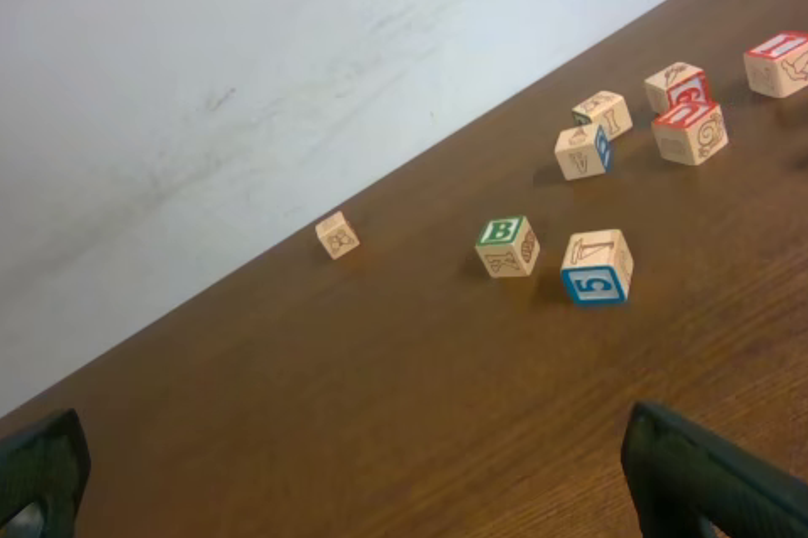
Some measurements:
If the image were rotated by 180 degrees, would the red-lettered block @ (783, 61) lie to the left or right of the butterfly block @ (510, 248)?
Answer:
Left.
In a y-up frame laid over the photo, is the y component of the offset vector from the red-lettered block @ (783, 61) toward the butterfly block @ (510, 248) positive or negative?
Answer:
Negative.
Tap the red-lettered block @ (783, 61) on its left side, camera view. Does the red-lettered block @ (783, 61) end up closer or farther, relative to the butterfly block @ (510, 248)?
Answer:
Farther.
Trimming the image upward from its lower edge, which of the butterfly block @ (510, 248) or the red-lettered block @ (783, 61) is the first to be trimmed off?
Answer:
The butterfly block.
